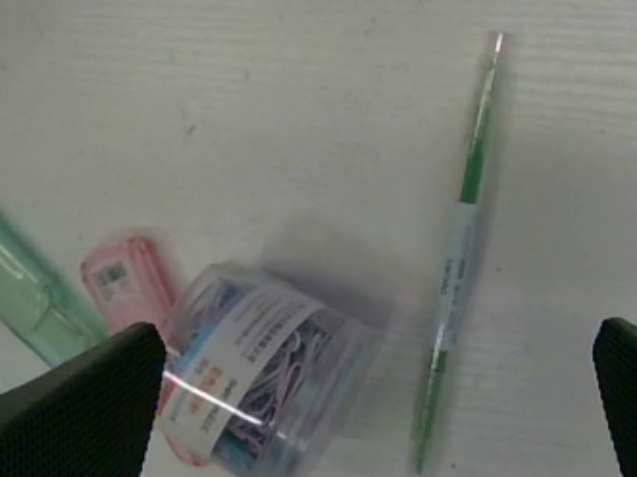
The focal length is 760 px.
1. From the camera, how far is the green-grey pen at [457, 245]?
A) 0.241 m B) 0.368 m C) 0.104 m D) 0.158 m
A
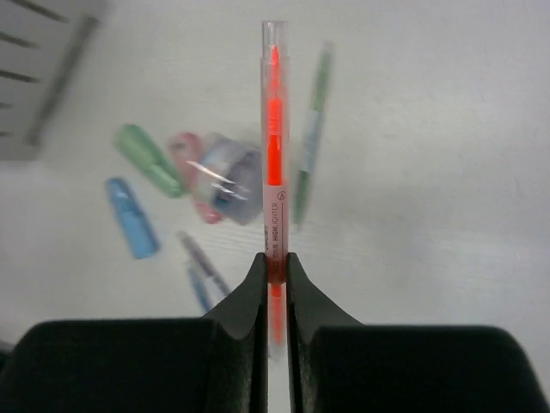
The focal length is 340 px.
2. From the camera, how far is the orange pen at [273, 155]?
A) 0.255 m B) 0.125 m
B
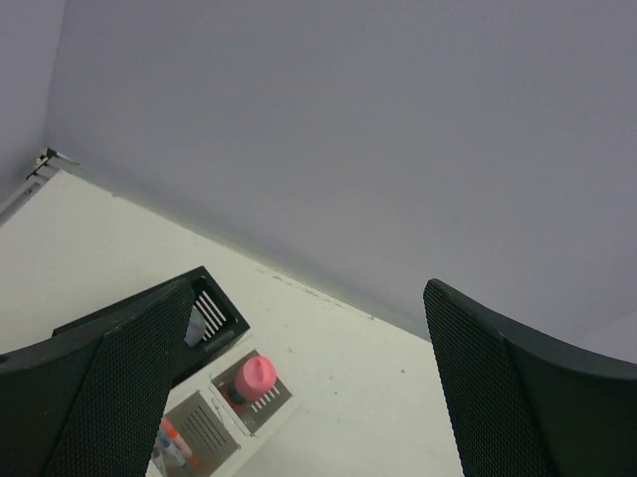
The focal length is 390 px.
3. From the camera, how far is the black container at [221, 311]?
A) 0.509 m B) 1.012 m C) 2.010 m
A
